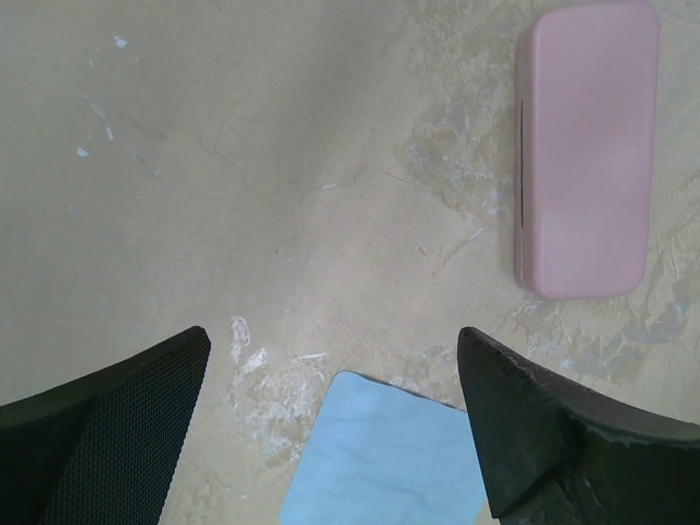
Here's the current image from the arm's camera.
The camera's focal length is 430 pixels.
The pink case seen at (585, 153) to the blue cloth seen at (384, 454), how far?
About 0.236 metres

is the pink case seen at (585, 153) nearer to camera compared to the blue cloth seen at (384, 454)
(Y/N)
Y

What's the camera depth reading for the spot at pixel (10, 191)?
About 0.270 metres

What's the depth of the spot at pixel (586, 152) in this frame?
About 0.239 metres

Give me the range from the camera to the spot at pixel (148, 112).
About 0.261 metres

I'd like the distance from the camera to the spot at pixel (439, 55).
About 0.255 metres

